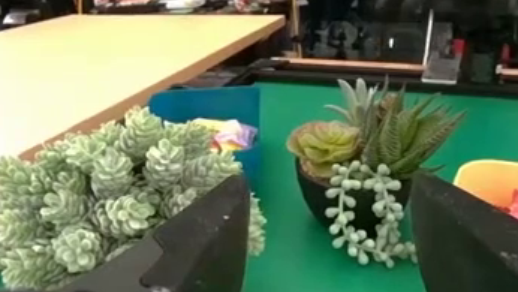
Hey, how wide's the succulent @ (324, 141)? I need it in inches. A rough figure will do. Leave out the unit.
2

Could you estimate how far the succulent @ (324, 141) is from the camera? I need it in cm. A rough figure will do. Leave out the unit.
39

